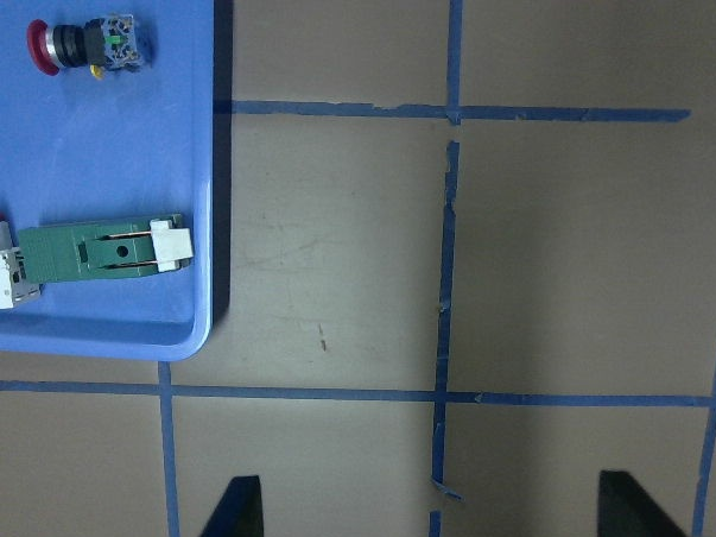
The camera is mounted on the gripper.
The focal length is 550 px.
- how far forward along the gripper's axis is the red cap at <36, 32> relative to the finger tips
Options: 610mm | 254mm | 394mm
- 254mm
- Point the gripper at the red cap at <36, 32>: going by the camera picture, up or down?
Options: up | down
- up
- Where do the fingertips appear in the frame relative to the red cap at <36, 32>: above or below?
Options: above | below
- below
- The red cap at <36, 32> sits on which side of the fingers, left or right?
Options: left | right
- left
